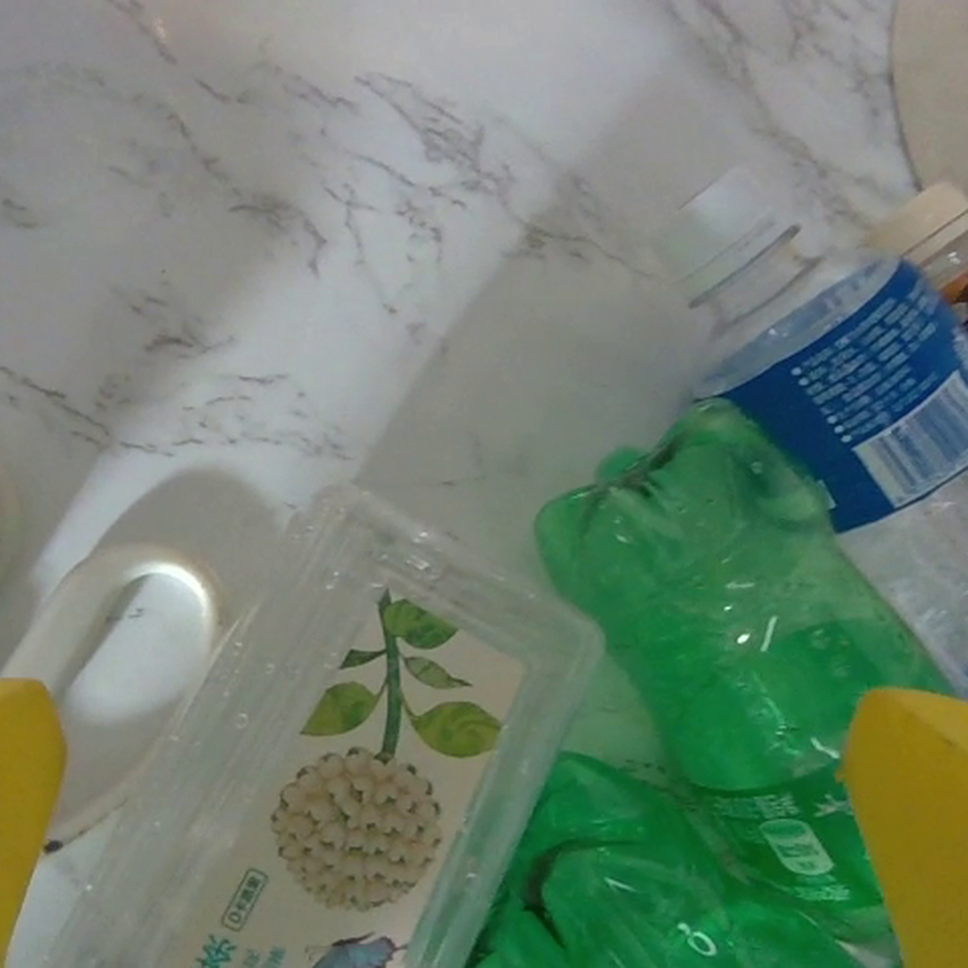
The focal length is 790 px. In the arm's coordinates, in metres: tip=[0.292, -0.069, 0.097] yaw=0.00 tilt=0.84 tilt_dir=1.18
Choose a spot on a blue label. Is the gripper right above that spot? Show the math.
Blue label: at (894, 402)
Going straight down, the gripper lands at: (392, 717)
Gap right in the picture ≈ 0.118 m
Gap up in the picture ≈ 0.068 m
Picture right, in the arm's axes = (cos(yaw), sin(yaw)) = (cos(0.00), sin(0.00)) = (1.000, 0.000)
Picture up, in the arm's axes = (-sin(yaw), cos(yaw)) = (0.000, 1.000)
Move = gap right × picture right + gap up × picture up = 0.118 × (1.000, 0.000) + 0.068 × (0.000, 1.000) = (0.118, 0.068) m
Target = tip + move = (0.292, -0.069) + (0.118, 0.068) = (0.410, -0.001) m
Distance to move = √(0.118² + 0.068²) = 0.136 m
Lined up (within 0.02 m)? 0.136 ≥ 0.02, so no
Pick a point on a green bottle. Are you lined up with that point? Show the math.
Green bottle: at (751, 636)
Going straight down, the gripper lands at: (392, 717)
Gap right in the picture ≈ 0.079 m
Gap up in the picture ≈ 0.015 m
Picture right, in the arm's axes = (cos(yaw), sin(yaw)) = (cos(0.00), sin(0.00)) = (1.000, 0.000)
Picture up, in the arm's axes = (-sin(yaw), cos(yaw)) = (0.000, 1.000)
Move = gap right × picture right + gap up × picture up = 0.079 × (1.000, 0.000) + 0.015 × (0.000, 1.000) = (0.079, 0.015) m
Target = tip + move = (0.292, -0.069) + (0.079, 0.015) = (0.371, -0.054) m
Distance to move = √(0.079² + 0.015²) = 0.080 m
Lined up (within 0.02 m)? 0.080 ≥ 0.02, so no
